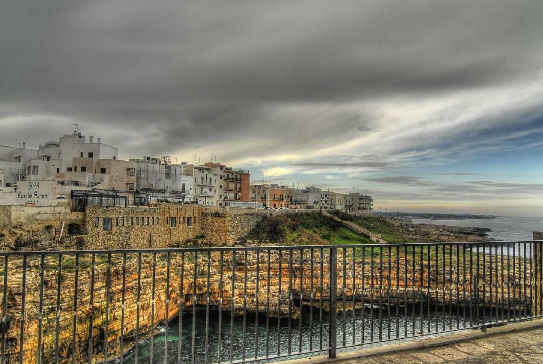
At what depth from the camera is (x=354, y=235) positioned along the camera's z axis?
4237 centimetres

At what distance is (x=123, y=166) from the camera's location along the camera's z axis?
3790cm

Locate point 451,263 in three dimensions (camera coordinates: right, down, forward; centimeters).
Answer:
(249, 114, 482)

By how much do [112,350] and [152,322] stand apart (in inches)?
614

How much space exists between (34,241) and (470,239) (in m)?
68.3

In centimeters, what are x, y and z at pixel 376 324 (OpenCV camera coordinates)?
(634, 868, 2105)

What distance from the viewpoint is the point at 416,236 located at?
54.8m

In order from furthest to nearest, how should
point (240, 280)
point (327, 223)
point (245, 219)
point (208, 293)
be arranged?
point (327, 223), point (245, 219), point (240, 280), point (208, 293)

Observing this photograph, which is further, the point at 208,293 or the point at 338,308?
the point at 338,308

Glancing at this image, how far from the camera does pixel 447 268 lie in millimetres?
28976

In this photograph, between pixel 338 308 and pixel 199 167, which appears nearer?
pixel 338 308

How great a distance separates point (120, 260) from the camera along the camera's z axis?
1935cm

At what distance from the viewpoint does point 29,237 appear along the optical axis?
21.2m

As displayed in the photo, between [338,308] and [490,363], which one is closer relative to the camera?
[490,363]

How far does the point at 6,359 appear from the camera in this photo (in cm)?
1270

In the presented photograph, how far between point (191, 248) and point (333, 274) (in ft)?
4.64

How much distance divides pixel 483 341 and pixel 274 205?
6380cm

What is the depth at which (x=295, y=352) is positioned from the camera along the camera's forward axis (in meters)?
3.36

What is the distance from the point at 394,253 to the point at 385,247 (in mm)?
26818

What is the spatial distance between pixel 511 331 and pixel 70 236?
80.3 ft

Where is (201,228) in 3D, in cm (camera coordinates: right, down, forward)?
(-661, 448, 3322)

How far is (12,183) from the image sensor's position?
125ft

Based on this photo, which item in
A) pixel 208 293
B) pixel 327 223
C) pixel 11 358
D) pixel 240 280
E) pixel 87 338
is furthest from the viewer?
pixel 327 223
